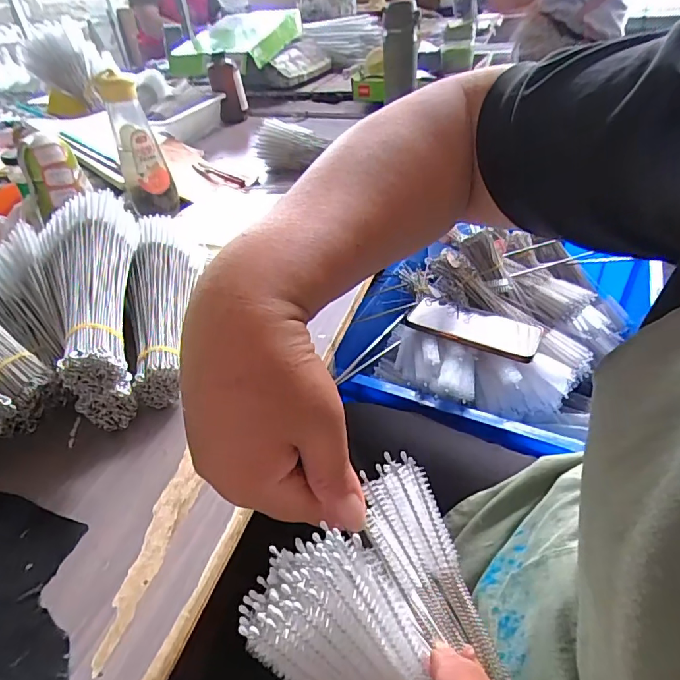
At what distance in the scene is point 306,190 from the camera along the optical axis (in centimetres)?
24.0

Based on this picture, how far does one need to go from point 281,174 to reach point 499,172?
664mm

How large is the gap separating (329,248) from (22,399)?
0.992 feet

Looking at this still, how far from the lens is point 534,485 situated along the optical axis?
0.429 m

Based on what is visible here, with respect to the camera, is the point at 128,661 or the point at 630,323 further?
the point at 630,323

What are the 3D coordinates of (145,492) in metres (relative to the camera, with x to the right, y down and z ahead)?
(-0.147, 0.116, 0.364)

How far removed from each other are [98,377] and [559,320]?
0.587m

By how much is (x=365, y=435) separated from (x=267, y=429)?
0.376m

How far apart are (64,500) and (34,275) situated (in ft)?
0.778

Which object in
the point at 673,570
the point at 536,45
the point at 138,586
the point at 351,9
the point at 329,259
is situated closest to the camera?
the point at 673,570

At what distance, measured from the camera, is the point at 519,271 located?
712mm

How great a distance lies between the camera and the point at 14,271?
19.16 inches

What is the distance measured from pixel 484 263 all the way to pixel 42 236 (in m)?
0.549

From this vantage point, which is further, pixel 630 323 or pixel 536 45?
pixel 536 45

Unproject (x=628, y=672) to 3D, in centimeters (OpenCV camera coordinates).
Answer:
(9.3, 10.7, 15.5)

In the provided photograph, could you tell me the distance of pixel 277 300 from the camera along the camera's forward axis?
0.655 ft

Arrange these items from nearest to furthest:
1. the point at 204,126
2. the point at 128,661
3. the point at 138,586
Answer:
the point at 128,661 < the point at 138,586 < the point at 204,126

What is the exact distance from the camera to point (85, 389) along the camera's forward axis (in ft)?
1.199

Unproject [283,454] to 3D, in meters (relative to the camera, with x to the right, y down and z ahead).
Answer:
(-0.024, 0.048, 0.201)

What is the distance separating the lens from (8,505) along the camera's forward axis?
1.188 feet

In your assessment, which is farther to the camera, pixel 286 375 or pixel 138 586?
pixel 138 586

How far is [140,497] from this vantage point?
14.21 inches

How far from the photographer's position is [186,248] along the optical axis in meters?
0.573
